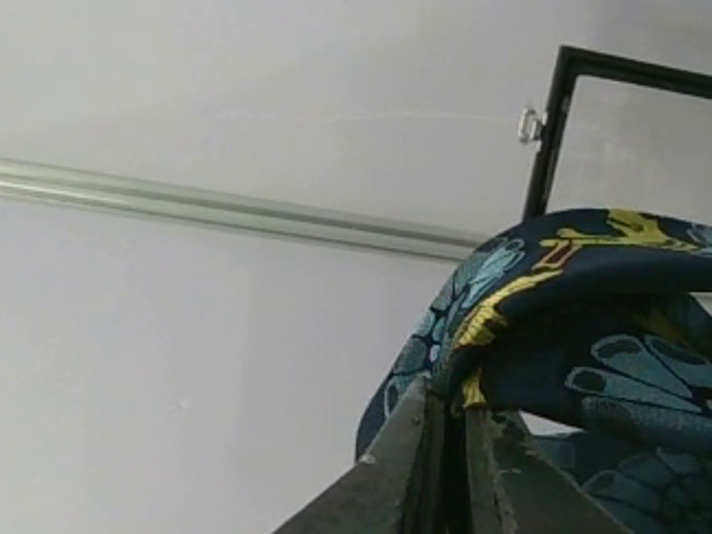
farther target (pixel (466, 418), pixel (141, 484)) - pixel (141, 484)
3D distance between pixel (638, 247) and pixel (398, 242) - 88.7 cm
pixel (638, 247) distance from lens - 16.0 cm
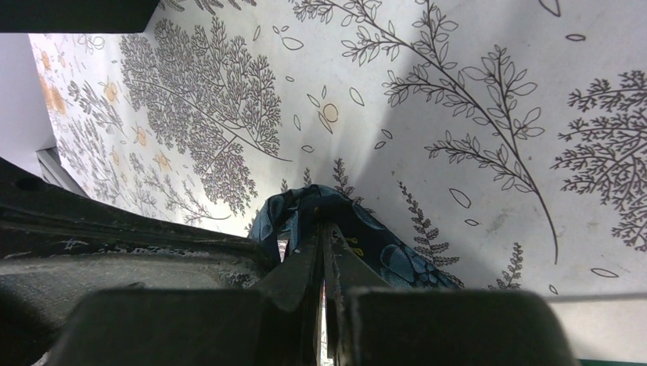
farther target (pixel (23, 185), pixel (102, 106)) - pixel (102, 106)
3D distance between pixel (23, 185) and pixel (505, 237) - 15.5 cm
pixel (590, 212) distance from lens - 9.1 cm
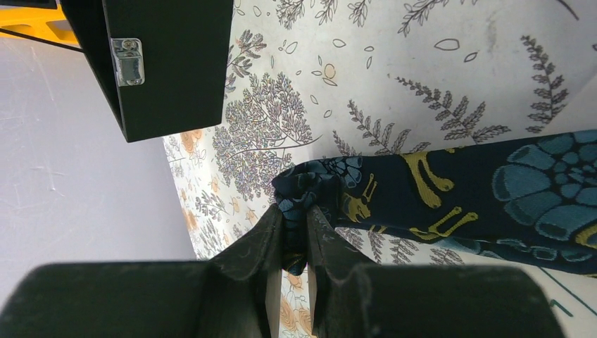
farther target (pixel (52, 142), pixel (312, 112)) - pixel (52, 142)
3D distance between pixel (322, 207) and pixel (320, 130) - 4.7 cm
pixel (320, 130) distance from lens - 16.6 cm
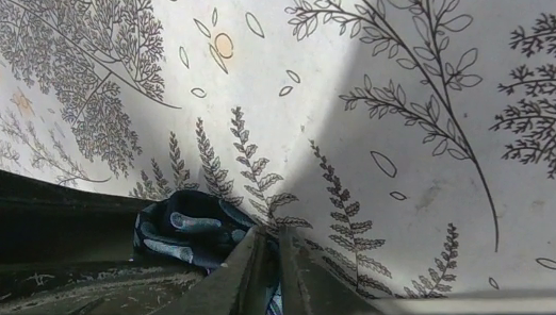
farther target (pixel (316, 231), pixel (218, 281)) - pixel (316, 231)
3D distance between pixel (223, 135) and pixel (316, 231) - 4.4 cm
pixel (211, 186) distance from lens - 16.8 cm
